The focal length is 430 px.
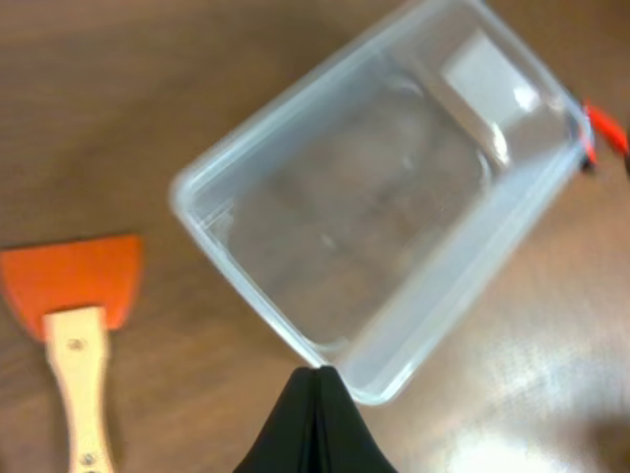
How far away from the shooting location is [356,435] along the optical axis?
63 millimetres

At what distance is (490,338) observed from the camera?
1.310ft

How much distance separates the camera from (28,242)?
318 millimetres

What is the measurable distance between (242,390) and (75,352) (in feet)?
0.400

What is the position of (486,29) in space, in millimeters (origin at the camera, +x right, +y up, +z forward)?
(156, 188, 383)

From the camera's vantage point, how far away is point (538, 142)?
16.15 inches

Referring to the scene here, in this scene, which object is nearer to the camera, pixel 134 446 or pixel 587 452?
pixel 134 446

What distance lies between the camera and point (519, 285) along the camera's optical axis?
423mm

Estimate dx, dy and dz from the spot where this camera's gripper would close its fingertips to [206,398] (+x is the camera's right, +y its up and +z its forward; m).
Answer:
(-0.082, -0.089, 0.228)

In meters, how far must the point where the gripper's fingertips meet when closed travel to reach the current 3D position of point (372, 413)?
0.285

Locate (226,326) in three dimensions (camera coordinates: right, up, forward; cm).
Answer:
(-7.0, -7.2, 34.0)

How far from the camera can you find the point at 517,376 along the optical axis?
15.63 inches

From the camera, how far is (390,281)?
0.388 m

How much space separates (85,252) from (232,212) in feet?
0.384

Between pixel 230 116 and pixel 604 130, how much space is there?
446 millimetres

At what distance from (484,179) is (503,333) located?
0.158 metres

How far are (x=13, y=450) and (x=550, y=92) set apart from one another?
1.655 feet

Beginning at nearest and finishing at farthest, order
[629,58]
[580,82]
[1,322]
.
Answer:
[1,322]
[580,82]
[629,58]

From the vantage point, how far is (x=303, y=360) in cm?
34.9

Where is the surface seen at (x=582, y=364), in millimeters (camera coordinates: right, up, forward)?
(267, -128, 419)

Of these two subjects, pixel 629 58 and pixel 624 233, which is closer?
pixel 624 233

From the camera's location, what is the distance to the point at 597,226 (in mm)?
471

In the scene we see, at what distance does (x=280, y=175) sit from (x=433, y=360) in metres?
0.216

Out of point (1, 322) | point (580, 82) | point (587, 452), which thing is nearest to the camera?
point (1, 322)

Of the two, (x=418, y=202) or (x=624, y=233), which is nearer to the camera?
(x=418, y=202)

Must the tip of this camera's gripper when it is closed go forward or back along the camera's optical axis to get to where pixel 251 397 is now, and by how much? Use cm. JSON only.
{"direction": "forward", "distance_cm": 23.6}

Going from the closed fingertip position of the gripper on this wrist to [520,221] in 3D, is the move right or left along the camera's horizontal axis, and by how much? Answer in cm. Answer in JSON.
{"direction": "right", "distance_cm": 16.5}
